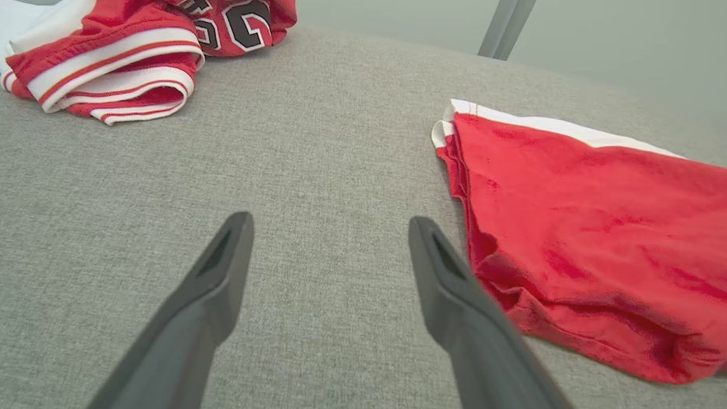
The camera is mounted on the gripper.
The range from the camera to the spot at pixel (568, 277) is 194 mm.
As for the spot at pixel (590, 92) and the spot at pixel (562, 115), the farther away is the spot at pixel (590, 92).
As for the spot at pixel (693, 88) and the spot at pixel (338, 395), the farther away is the spot at pixel (693, 88).
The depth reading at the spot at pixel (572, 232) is 213 mm.
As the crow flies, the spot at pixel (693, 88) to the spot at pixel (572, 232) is 804 mm.
